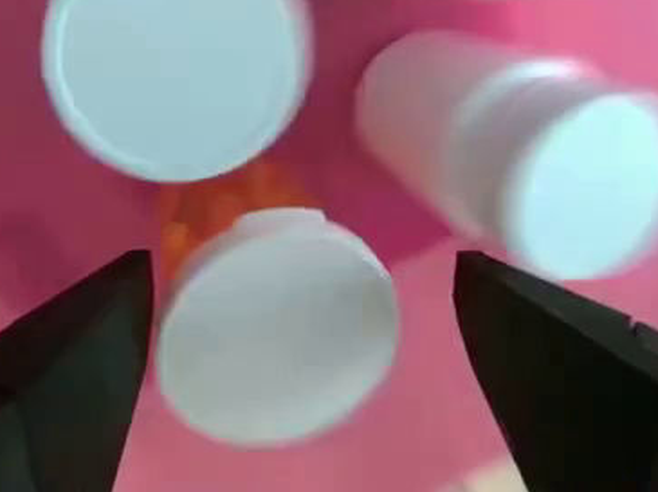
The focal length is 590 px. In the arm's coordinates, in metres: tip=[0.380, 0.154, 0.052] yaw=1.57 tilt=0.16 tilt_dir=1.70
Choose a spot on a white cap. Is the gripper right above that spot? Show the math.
White cap: pixel (274, 325)
Where the gripper would land: (312, 270)
Offset right in the picture ~ -0.009 m
Offset up in the picture ~ -0.005 m
Picture right, in the arm's axes = (cos(yaw), sin(yaw)) = (cos(1.57), sin(1.57)) = (0.001, 1.000)
Picture up, in the arm's axes = (-sin(yaw), cos(yaw)) = (-1.000, 0.001)
Move = offset right * picture right + offset up * picture up = -0.009 * (0.001, 1.000) + (-0.005) * (-1.000, 0.001) = (0.005, -0.009) m
Goal = tip + move = (0.380, 0.154) + (0.005, -0.009) = (0.385, 0.145) m
Distance to move = sqrt(0.005**2 + (-0.009)**2) = 0.010 m
Lined up (within 0.02 m)? 0.010 < 0.02, so yes
